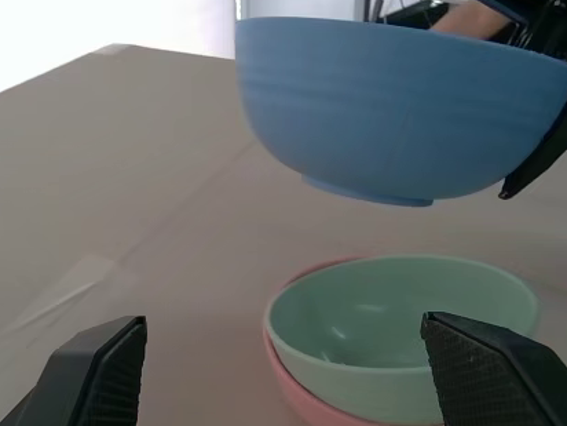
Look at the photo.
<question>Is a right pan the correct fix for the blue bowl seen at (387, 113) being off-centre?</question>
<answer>Yes.</answer>
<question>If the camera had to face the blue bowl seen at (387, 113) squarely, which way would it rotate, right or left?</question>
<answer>Right.</answer>
